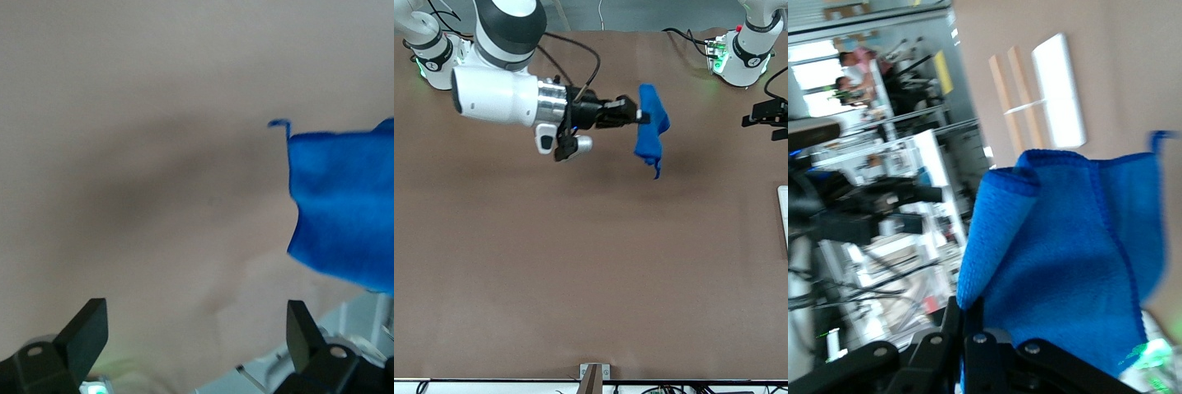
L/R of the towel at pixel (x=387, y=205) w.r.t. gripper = right
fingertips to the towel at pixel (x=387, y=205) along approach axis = 12 centimeters
